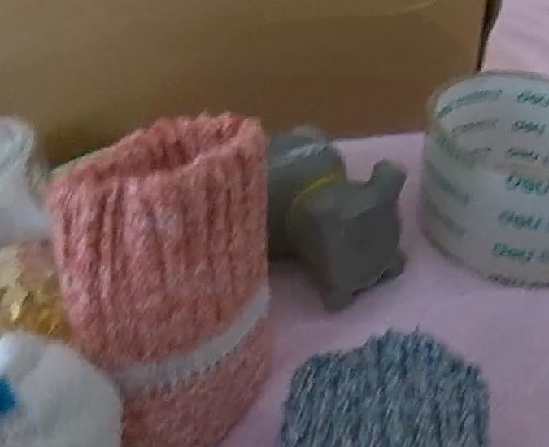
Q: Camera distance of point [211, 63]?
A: 24.8 cm
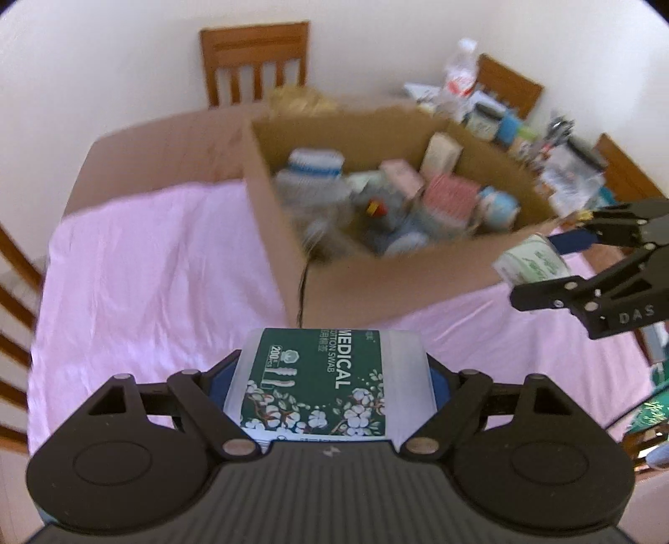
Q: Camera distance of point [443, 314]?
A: 29.7 cm
